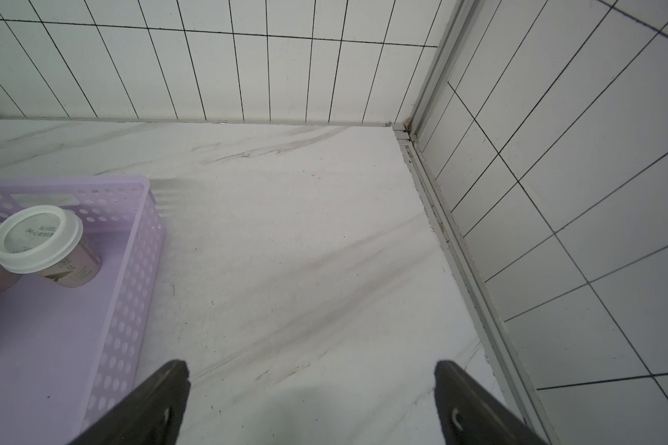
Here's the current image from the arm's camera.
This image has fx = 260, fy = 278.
Input: If the left and right halves of the photo were swapped, would the yogurt cup at (40, 243) end up in the right half?
Output: Yes
Input: To tap the yogurt cup at (40, 243) on the edge farthest from the gripper, which edge should the gripper aim for, left or right as seen by the camera?
Output: Left
